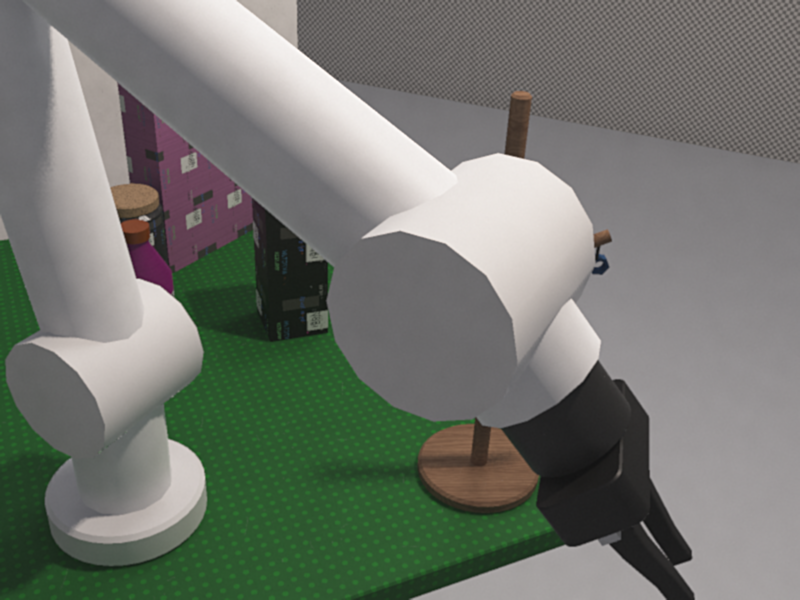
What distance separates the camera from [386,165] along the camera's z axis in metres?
0.466

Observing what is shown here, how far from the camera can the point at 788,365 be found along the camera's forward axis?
106.05 inches

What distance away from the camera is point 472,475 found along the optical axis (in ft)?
2.861

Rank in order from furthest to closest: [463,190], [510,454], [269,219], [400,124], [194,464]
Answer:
[400,124]
[269,219]
[510,454]
[194,464]
[463,190]

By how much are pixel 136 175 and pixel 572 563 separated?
1.335 metres

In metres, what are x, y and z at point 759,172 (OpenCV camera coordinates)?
(1.594, -0.565, 3.976)

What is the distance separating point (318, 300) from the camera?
3.507 feet

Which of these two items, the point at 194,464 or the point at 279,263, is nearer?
the point at 194,464

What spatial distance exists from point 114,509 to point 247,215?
607mm

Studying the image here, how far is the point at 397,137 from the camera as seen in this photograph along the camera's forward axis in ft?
1.583

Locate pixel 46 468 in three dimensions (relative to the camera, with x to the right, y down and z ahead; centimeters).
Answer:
(-34.5, 16.4, 87.5)

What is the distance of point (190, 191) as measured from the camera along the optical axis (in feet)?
3.880

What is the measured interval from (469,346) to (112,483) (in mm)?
450

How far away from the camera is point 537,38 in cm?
429.5

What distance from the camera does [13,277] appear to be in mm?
1179

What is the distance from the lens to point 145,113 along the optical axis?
109.3cm

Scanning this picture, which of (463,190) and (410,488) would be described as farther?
(410,488)

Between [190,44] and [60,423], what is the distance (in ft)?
1.185

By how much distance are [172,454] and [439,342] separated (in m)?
0.487

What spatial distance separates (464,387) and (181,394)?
60.5 cm

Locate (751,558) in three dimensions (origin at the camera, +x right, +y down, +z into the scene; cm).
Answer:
(79.5, 58.5, 202.8)

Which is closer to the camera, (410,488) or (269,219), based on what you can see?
(410,488)

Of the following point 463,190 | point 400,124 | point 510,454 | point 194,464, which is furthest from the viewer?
point 400,124
